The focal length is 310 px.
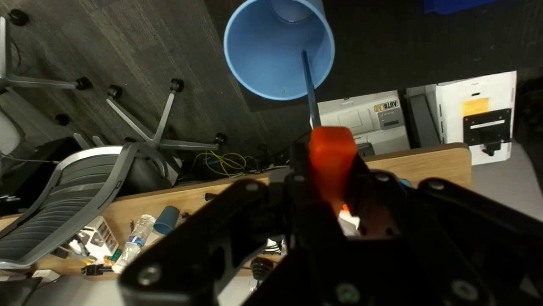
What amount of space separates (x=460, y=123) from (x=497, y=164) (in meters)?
0.259

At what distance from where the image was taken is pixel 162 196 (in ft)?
3.307

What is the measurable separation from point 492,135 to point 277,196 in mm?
1179

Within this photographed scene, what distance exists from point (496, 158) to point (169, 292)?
1309 mm

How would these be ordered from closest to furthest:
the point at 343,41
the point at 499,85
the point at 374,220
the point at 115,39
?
the point at 374,220
the point at 343,41
the point at 499,85
the point at 115,39

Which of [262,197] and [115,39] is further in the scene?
[115,39]

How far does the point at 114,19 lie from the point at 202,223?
153.4 centimetres

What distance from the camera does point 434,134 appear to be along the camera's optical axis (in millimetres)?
1111

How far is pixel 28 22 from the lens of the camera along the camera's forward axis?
144.2cm

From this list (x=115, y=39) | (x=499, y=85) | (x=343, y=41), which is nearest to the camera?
(x=343, y=41)

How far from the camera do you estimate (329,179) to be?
0.481 ft

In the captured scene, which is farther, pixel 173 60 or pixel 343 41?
pixel 173 60

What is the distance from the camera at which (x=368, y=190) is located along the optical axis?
0.123m

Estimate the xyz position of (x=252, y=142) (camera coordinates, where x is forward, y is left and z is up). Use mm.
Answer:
(1645, 106, 61)

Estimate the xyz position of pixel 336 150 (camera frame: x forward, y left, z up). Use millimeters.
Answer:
(140, -28, 1)

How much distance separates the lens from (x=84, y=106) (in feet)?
5.602

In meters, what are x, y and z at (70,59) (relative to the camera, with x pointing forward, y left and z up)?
(1.529, 0.993, 0.461)

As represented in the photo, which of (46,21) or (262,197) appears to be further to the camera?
(46,21)

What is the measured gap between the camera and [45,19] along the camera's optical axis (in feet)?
4.638

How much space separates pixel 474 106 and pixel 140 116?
152.2cm

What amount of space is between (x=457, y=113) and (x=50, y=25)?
68.34 inches

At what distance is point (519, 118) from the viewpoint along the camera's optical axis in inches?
45.78

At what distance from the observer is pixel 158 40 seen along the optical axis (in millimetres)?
1373
